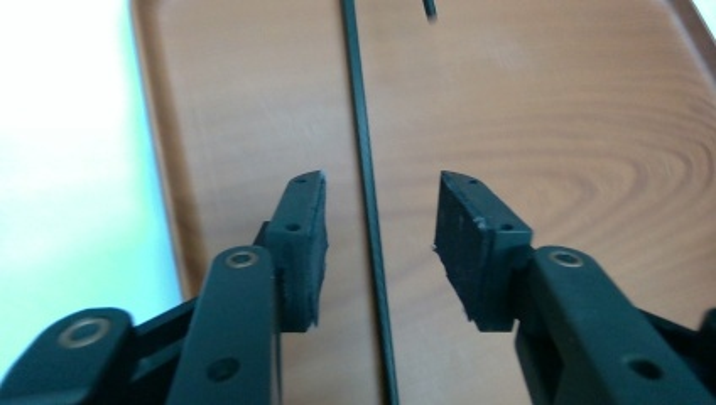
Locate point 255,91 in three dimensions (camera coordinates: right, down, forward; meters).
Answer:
(-0.042, -0.046, 0.151)

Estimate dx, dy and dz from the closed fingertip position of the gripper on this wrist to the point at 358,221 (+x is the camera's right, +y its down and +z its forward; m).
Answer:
(-0.010, 0.006, 0.039)

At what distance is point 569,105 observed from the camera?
0.213 m

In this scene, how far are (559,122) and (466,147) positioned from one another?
70 millimetres

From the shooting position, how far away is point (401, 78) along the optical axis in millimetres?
177

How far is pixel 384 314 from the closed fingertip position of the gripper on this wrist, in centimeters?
5.2

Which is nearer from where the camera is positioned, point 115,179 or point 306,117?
point 115,179

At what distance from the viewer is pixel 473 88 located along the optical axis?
0.191 meters

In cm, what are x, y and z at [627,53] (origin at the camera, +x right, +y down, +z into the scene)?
(18.5, -10.3, 25.0)

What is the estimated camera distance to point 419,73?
0.596ft

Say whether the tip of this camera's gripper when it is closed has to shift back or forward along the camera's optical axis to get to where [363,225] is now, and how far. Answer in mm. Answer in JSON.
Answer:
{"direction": "forward", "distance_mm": 39}

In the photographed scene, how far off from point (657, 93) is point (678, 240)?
105 mm

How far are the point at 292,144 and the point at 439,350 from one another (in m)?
0.102

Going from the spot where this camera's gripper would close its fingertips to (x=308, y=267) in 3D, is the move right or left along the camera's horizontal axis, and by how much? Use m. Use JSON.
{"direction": "left", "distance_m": 0.021}

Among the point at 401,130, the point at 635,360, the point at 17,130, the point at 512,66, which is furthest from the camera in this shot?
the point at 512,66

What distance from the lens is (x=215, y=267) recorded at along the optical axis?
71 mm

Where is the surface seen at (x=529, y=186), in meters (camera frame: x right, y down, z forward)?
(0.087, -0.008, 0.185)

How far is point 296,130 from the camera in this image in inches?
6.00

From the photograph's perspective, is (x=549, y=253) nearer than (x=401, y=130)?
Yes

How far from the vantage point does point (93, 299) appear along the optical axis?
0.388ft

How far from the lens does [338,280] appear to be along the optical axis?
141 millimetres

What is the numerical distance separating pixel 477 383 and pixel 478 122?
0.121 m

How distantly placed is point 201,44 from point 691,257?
28.4 cm

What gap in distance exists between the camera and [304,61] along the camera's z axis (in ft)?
0.534

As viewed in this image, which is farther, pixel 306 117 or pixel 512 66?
pixel 512 66

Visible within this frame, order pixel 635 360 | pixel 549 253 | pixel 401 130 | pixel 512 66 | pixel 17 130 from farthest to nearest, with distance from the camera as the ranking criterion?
pixel 512 66 > pixel 401 130 > pixel 17 130 > pixel 549 253 > pixel 635 360

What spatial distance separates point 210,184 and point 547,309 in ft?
0.381
